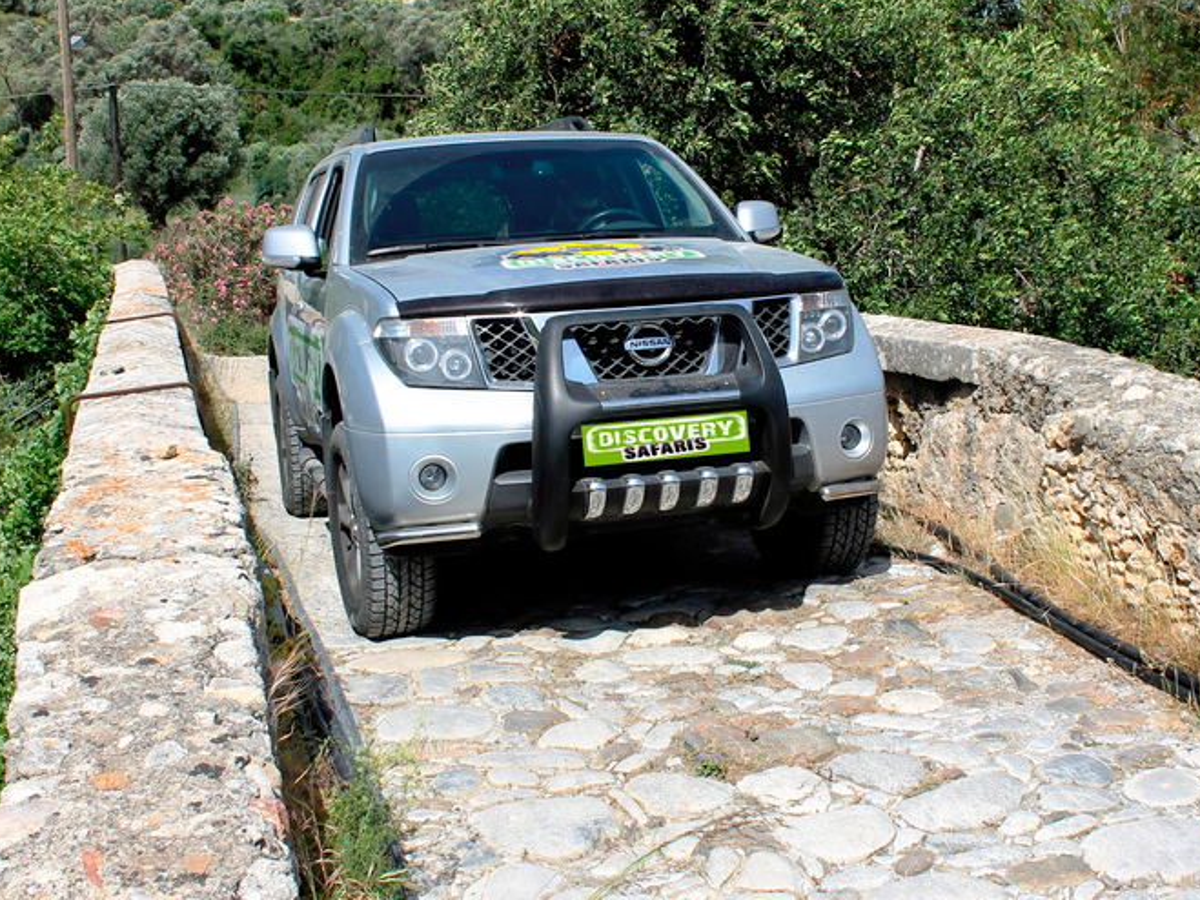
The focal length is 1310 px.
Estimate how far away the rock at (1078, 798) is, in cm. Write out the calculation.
Opposite edges: (1039, 797), (1118, 801)
Physical size: about 20.7 cm
Size in the image = sqrt((1118 - 1039)^2 + (801 - 797)^2) = 79 px
Depth = focal length * physical size / size in the image = 1310 * 20.7 / 79 = 343.3 cm
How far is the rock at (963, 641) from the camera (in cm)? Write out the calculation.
Opposite edges: (939, 640), (996, 642)
Physical size: about 20.3 cm
Size in the image = sqrt((996 - 939)^2 + (642 - 640)^2) = 57 px
Depth = focal length * physical size / size in the image = 1310 * 20.3 / 57 = 466.5 cm
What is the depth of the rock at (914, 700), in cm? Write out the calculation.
Opposite edges: (877, 700), (943, 703)
Physical size: about 21.1 cm
Size in the image = sqrt((943 - 877)^2 + (703 - 700)^2) = 66 px
Depth = focal length * physical size / size in the image = 1310 * 21.1 / 66 = 418.8 cm
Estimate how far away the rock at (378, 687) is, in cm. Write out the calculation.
Opposite edges: (338, 683), (409, 687)
Physical size: about 23.7 cm
Size in the image = sqrt((409 - 338)^2 + (687 - 683)^2) = 71 px
Depth = focal length * physical size / size in the image = 1310 * 23.7 / 71 = 437.3 cm
